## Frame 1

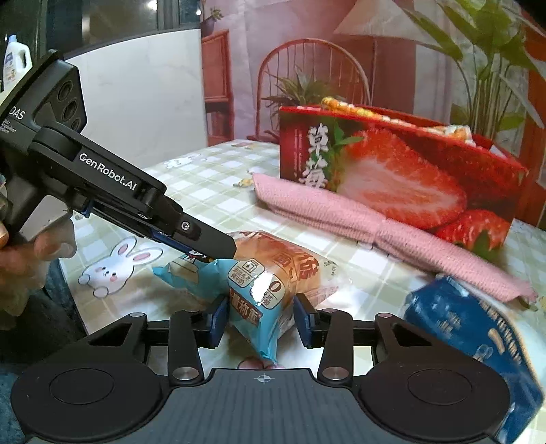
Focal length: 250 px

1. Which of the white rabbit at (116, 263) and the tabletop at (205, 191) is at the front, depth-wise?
The white rabbit is the nearer one.
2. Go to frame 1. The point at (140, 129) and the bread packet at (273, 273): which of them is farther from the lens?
The point at (140, 129) is further away.
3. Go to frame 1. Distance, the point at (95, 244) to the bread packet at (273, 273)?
~287 mm
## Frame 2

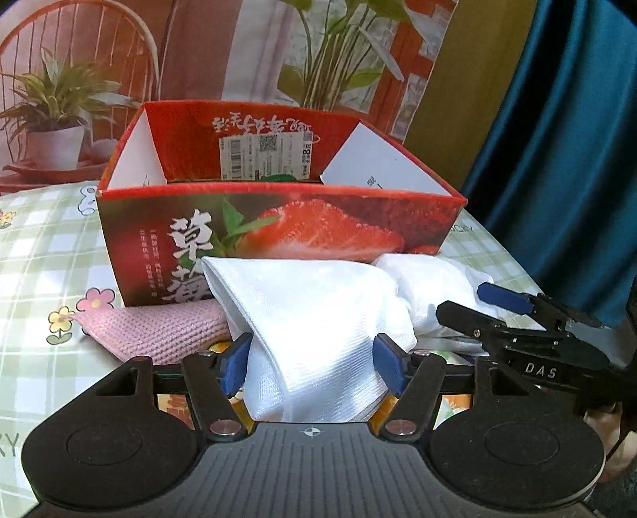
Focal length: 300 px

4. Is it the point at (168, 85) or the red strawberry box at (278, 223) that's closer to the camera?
It looks like the red strawberry box at (278, 223) is nearer.
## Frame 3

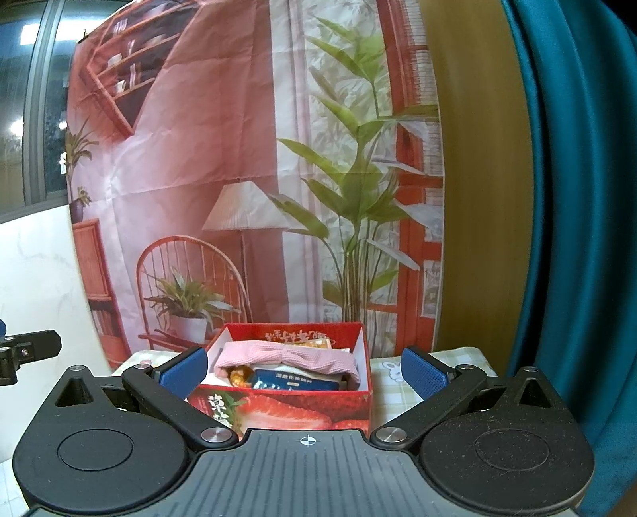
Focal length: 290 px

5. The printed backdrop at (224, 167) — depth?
734 mm, roughly.
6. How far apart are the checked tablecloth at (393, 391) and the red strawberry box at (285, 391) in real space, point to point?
Approximately 279 mm.
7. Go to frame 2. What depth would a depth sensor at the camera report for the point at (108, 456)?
It's about 43 mm away.
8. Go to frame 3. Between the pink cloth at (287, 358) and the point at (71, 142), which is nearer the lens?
Going with the pink cloth at (287, 358).
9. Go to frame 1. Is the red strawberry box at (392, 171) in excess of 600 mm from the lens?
No
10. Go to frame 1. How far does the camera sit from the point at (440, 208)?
Maybe 228 mm.
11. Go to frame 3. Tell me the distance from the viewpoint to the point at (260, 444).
It's roughly 56 mm from the lens.
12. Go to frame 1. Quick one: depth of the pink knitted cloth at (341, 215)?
I'd say 283 mm.
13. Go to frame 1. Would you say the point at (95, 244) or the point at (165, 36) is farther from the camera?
The point at (165, 36).
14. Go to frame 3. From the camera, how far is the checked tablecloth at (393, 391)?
About 588 mm.
